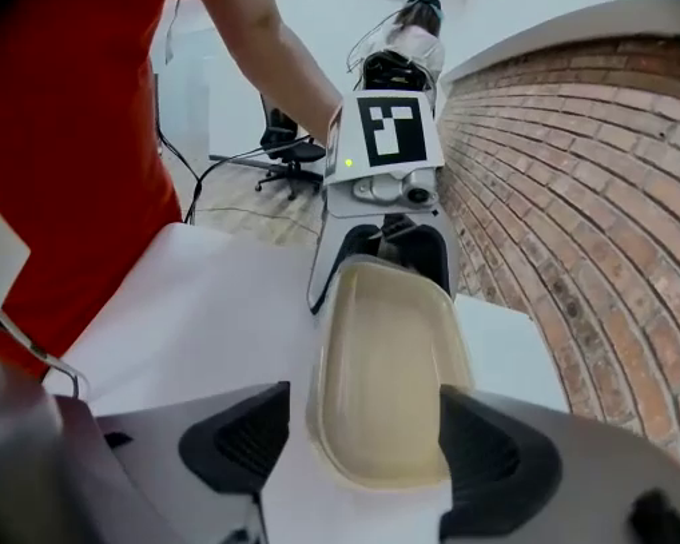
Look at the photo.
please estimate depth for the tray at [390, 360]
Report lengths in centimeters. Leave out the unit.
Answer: 16.7
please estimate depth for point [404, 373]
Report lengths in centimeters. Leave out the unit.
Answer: 16.1
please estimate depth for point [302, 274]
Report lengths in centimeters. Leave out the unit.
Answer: 22.9
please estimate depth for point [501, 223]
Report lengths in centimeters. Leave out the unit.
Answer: 55.8
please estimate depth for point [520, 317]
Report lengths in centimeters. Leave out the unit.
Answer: 25.9
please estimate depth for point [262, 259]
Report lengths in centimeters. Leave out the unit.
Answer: 23.3
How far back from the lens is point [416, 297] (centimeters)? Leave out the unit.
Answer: 19.5
